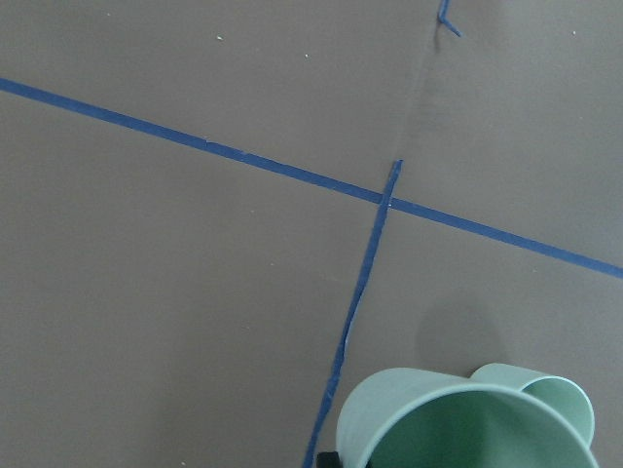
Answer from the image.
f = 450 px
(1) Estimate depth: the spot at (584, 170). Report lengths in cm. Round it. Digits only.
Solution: 43
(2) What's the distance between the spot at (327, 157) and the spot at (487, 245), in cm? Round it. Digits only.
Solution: 17
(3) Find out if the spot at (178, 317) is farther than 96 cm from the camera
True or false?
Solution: False
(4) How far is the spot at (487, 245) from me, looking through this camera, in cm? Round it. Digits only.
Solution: 41
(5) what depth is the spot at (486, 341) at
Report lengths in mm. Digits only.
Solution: 411
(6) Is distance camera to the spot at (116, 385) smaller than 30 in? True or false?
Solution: True
